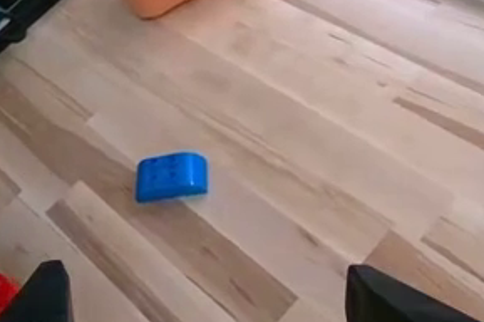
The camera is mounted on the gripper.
- the small blue block at 173,175 estimated length (millimetres): 60
- width of the small blue block at 173,175 (millimetres): 38
- camera range to the orange tray (millimetres): 563
